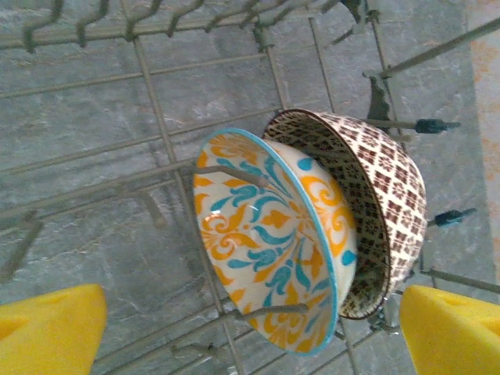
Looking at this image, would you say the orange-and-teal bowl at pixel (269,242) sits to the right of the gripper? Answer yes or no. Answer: Yes
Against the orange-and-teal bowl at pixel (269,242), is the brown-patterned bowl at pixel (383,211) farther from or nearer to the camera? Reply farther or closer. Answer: Closer
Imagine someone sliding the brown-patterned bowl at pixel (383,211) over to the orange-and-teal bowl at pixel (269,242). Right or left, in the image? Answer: Left
